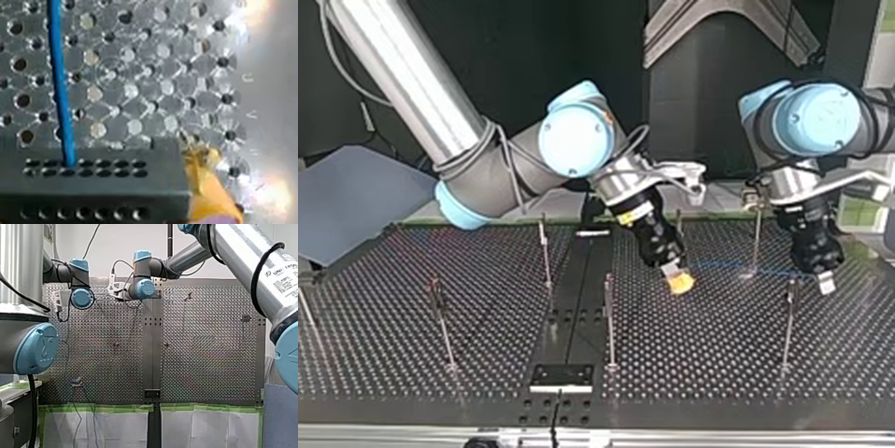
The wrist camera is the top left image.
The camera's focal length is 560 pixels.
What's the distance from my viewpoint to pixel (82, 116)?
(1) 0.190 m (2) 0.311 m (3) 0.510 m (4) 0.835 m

(2)

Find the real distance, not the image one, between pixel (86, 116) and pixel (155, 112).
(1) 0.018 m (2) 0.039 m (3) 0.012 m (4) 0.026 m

(2)

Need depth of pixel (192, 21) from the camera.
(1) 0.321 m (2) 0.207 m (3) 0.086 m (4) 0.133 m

(1)

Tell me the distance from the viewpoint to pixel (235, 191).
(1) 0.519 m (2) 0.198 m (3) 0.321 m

(3)

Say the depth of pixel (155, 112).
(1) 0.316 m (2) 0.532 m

(1)

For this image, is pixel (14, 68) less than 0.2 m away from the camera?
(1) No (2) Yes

(1)

